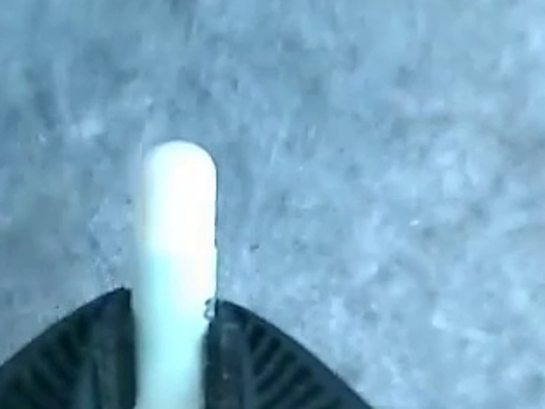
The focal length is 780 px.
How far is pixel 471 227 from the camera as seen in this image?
14.9cm

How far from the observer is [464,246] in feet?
0.491

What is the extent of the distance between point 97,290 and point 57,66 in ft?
0.135

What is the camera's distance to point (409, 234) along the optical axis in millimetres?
148

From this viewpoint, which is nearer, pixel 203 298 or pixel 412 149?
pixel 203 298

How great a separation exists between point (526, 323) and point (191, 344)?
0.069m

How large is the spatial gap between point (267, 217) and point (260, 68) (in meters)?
0.027

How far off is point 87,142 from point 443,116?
6.5cm

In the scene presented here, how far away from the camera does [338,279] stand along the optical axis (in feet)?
0.485

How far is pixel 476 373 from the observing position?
0.507ft

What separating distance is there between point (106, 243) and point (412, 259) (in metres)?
0.057

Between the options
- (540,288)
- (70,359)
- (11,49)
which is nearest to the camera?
(70,359)

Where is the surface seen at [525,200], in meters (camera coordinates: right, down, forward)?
(0.047, -0.001, 0.149)

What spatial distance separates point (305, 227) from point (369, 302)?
0.019 metres

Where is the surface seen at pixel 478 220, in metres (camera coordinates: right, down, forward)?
(0.038, 0.003, 0.149)

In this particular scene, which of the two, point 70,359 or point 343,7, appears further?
point 343,7

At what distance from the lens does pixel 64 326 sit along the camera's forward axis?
114 mm

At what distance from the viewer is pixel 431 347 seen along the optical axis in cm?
15.3

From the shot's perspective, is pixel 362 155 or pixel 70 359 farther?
pixel 362 155

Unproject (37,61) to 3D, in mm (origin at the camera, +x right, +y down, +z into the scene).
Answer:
(-41, -25, 133)

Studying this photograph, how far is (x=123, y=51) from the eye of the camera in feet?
0.443

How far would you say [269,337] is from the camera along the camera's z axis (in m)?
0.118

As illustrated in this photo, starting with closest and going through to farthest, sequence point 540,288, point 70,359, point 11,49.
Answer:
point 70,359, point 11,49, point 540,288
